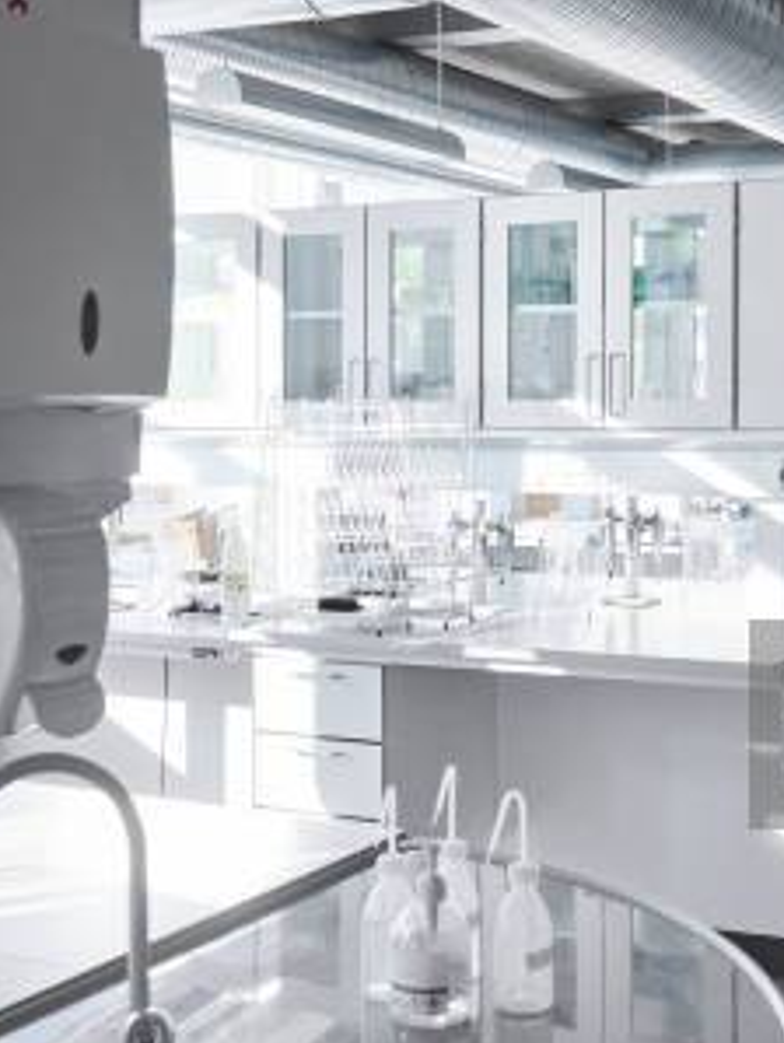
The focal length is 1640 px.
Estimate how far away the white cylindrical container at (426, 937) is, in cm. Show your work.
Edge pixels: (431, 865), (435, 1029)
True size ≈ 18.5 cm
Apparent size = √((435 − 431)² + (1029 − 865)²) = 164 px
Depth = focal length × true size ÷ apparent size = 1640 × 18.5 ÷ 164 = 185.0 cm
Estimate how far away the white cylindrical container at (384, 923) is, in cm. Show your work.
Edge pixels: (402, 847), (367, 996)
True size ≈ 18.6 cm
Apparent size = √((402 − 367)² + (996 − 847)²) = 153 px
Depth = focal length × true size ÷ apparent size = 1640 × 18.6 ÷ 153 = 199.4 cm
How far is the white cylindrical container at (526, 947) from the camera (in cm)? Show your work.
Edge pixels: (522, 859), (521, 1017)
True size ≈ 18.2 cm
Apparent size = √((522 − 521)² + (1017 − 859)²) = 158 px
Depth = focal length × true size ÷ apparent size = 1640 × 18.2 ÷ 158 = 188.9 cm
